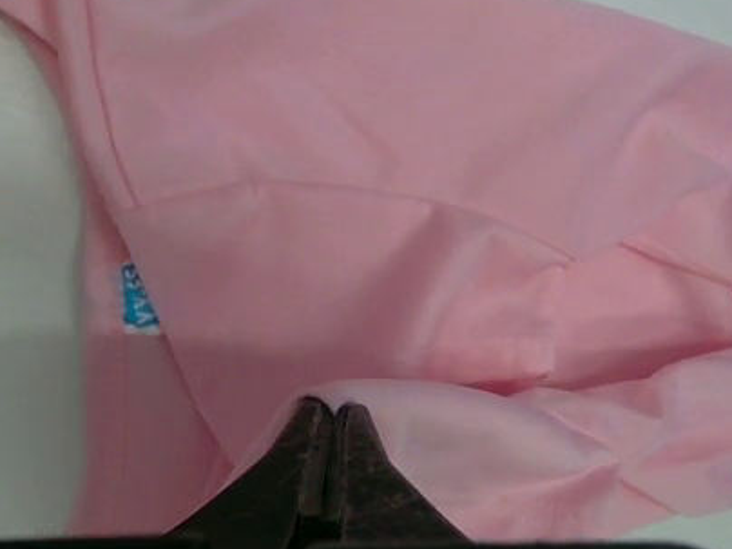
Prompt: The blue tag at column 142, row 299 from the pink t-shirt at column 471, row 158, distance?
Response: 12.7 centimetres

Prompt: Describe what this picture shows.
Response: A dark gripper is at a rumpled pink garment with a small blue and white label, lying on a pale surface.

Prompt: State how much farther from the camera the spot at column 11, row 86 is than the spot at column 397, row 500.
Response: 10.7 centimetres

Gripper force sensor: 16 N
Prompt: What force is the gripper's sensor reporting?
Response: 16 N

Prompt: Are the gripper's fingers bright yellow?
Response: No, they are dark.

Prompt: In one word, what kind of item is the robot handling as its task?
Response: Clothing

